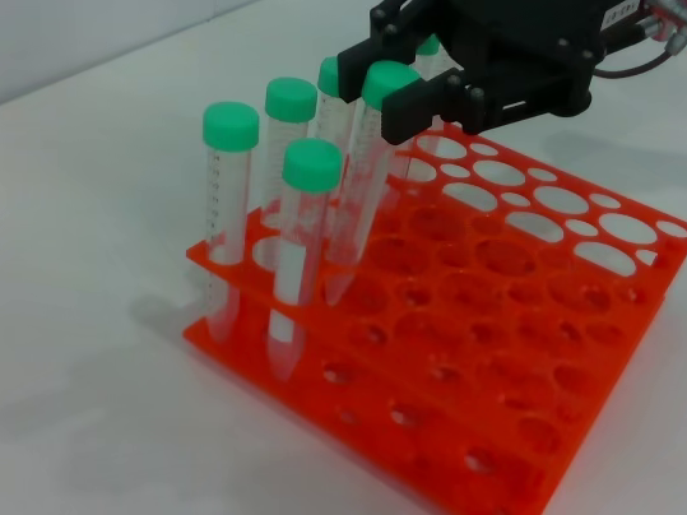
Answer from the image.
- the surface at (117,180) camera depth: 42.0 cm
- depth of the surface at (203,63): 56.1 cm
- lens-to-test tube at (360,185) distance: 29.8 cm
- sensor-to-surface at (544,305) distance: 33.0 cm
